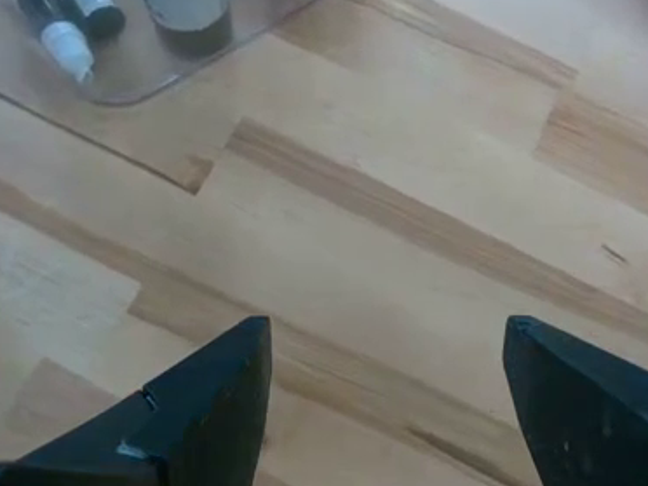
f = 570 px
Between pixel x=220, y=21 and pixel x=443, y=474, which is further from where the shot was taken? Pixel x=220, y=21
I need to know which of pixel x=220, y=18 and pixel x=587, y=380 is farther from the camera. Pixel x=220, y=18
Quick one: depth of pixel x=180, y=459? About 6.3 cm
How far does pixel x=60, y=263 lie from the point of view of this shot? About 24.1 cm
